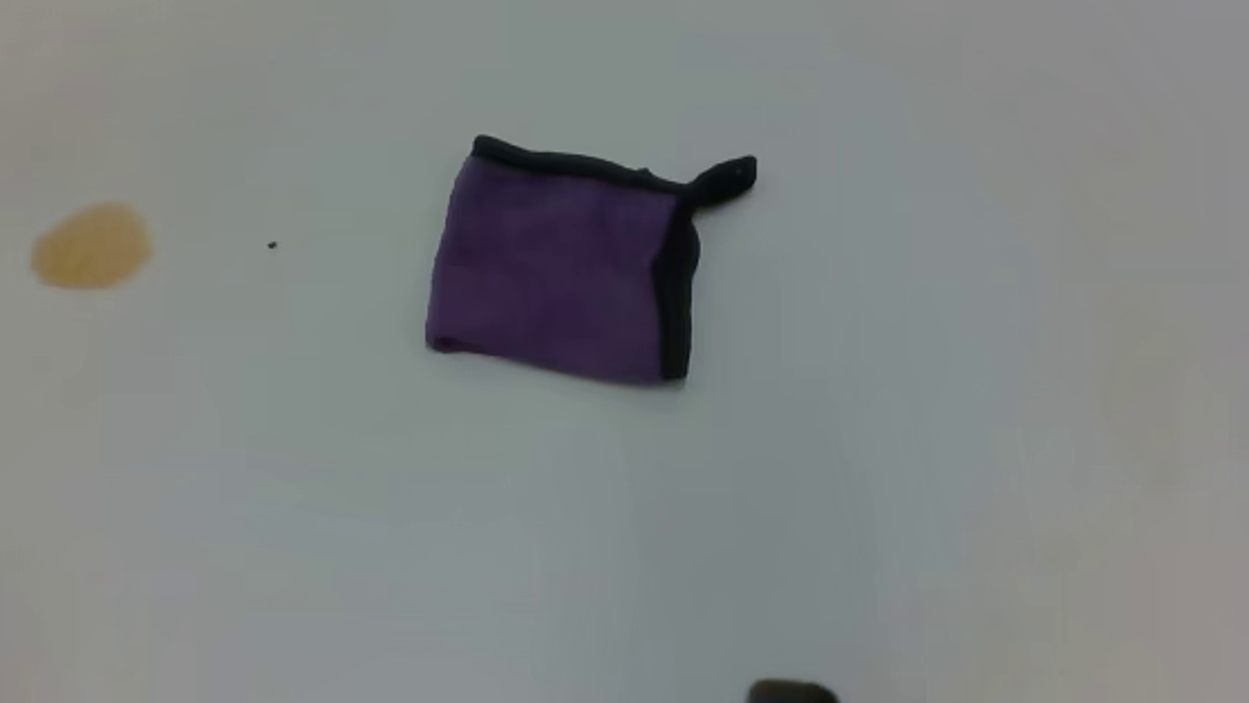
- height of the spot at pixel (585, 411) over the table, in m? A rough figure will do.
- It's 0.00 m up.
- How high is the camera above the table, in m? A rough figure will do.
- It's 0.47 m up.
